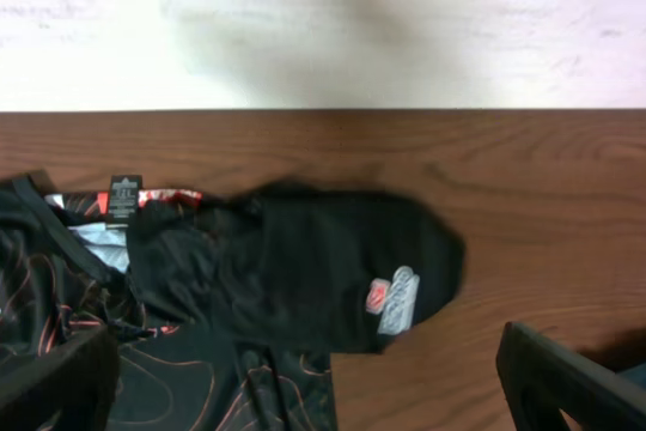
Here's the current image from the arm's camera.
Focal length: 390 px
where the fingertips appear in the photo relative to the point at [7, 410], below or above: above
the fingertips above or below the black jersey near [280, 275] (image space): below
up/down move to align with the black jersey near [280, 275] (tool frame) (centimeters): down: 14
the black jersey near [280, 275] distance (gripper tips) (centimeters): 28
